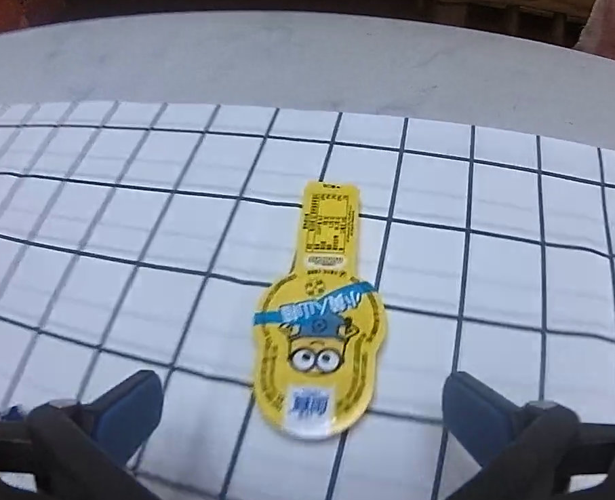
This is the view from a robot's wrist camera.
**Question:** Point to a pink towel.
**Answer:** Pink towel not visible

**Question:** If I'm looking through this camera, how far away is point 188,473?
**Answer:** 0.172 metres

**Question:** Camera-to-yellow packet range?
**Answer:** 0.191 metres

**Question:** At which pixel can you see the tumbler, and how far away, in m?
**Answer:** Not found

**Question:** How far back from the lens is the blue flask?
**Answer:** Not in the image

